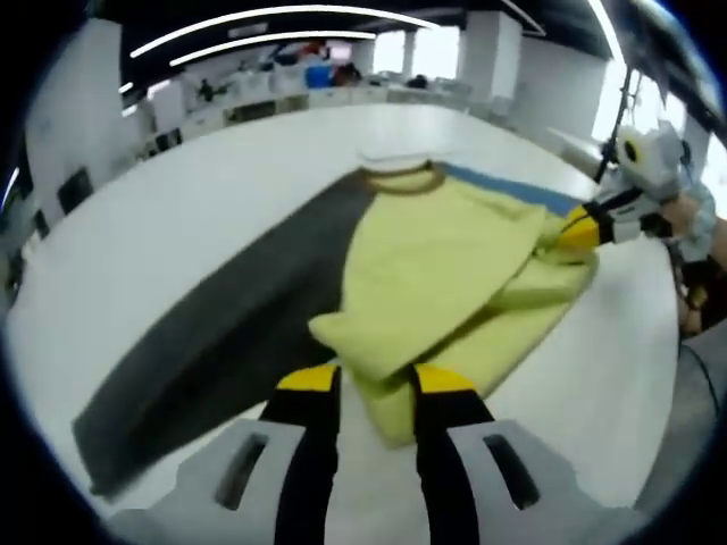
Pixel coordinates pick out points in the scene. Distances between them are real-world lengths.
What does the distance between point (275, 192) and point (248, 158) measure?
18.1cm

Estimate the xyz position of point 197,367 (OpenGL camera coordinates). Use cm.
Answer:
(-11.8, -6.8, -12.0)

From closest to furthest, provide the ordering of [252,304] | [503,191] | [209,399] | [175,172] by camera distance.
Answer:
[209,399]
[252,304]
[503,191]
[175,172]

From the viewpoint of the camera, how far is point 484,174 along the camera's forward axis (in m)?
0.35

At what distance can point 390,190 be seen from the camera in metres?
0.28

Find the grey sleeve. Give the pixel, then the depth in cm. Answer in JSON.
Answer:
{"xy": [216, 329], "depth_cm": 14.2}

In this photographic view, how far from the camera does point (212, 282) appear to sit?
0.17m

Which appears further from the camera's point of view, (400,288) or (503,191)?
(503,191)

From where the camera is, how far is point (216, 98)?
133.20 inches

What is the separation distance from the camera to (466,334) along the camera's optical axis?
5.71 inches

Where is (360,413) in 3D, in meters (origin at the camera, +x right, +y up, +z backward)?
(-0.007, -0.083, -0.118)

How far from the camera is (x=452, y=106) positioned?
204.6cm

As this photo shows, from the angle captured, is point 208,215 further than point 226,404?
Yes

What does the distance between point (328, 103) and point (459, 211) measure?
2.14 meters

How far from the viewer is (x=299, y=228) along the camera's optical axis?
0.22 meters

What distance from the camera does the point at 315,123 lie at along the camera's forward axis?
56.2 cm

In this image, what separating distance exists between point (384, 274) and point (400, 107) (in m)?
0.92

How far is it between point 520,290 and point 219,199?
36.0 cm
